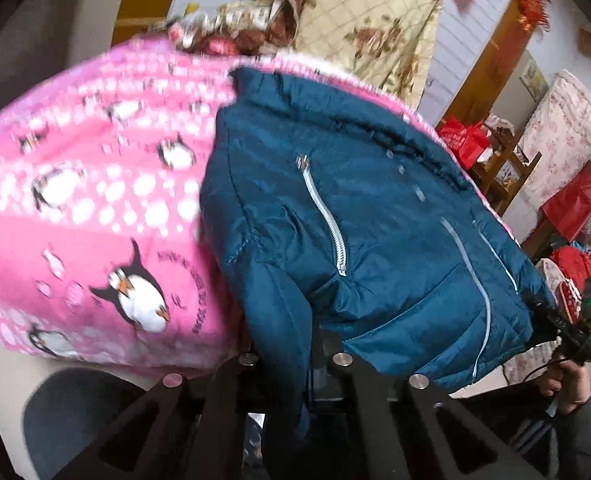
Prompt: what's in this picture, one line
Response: A gripper's view of a dark teal zip-pocket jacket lying on a pink penguin-print bed cover in a cluttered room.

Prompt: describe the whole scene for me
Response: A dark teal padded jacket with silvery zips is spread over a bed with a pink penguin-print cover, and black gripper jaws are at the bottom of the frame. Floral cream fabric and other cloth items are piled at the back. On the right there's a wooden chair with red items around it, plus a person's hand holding a black device.

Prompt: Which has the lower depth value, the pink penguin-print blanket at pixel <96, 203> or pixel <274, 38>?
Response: the pink penguin-print blanket at pixel <96, 203>

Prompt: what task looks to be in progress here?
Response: Looks like someone is handling a jacket on a bed with hand-held grippers, possibly to fold it.

